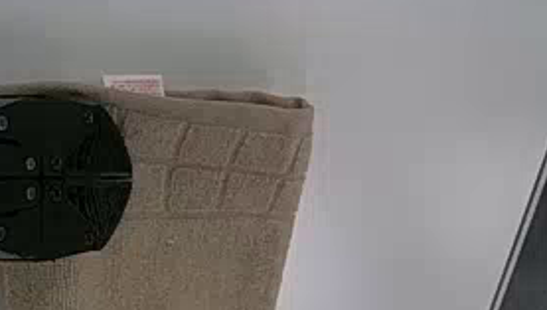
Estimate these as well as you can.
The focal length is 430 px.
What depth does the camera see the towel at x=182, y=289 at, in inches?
Looks like 9.7 inches.
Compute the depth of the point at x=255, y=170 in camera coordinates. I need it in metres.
Its depth is about 0.241 metres.
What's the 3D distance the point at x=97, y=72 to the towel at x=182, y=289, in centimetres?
I'd say 13.1 centimetres.
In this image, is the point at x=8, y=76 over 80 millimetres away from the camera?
Yes.
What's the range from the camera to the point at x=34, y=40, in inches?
It's 6.7 inches away.
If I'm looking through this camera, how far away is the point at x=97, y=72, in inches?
I'd say 7.3 inches.
